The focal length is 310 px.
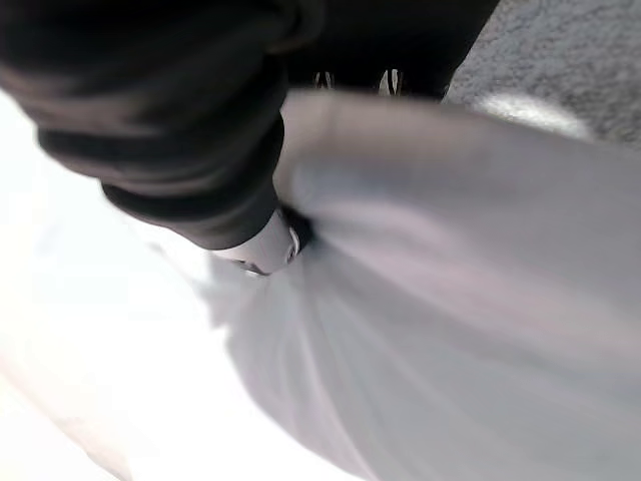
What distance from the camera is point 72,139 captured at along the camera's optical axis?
134 mm

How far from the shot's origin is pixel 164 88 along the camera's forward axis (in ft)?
0.37

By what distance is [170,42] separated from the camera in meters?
0.10

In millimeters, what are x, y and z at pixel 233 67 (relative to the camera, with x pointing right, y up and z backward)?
(-27, 72, -122)

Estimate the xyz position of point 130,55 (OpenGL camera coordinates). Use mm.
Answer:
(-54, 62, -99)

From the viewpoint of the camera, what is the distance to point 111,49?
0.313ft

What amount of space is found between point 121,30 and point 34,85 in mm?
36

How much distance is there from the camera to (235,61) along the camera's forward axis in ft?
0.40

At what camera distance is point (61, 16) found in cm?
8.8

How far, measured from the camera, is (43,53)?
3.61 inches

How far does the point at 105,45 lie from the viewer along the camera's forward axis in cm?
9.4

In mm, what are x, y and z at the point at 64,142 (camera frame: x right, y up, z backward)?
(-102, 48, -135)

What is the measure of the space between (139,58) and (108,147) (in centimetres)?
4.8

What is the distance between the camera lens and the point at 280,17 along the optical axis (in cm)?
11.9

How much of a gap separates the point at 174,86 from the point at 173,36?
16mm
